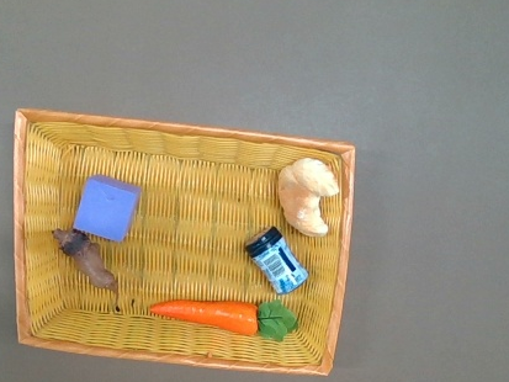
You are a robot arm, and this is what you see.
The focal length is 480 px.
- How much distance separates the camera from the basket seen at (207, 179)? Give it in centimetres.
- roughly 61.2cm
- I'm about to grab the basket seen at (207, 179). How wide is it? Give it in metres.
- roughly 0.395m
